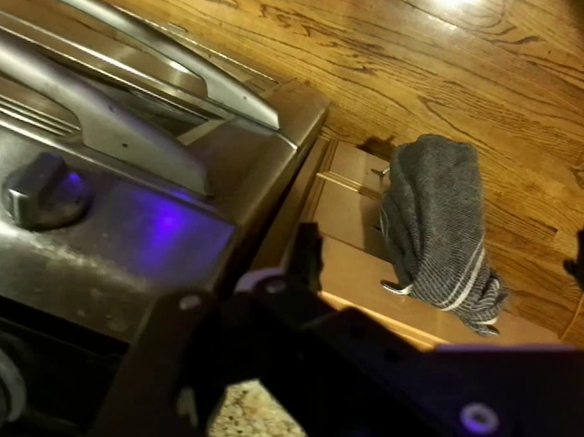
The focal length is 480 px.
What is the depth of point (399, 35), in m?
1.153
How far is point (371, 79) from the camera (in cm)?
118.7
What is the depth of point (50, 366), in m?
0.336
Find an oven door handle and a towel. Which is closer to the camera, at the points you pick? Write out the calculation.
Oven door handle: pixel (25, 65), depth ≈ 35.7 cm
Towel: pixel (434, 209), depth ≈ 57.1 cm
Comparison: 35.7 < 57.1
Closer: oven door handle
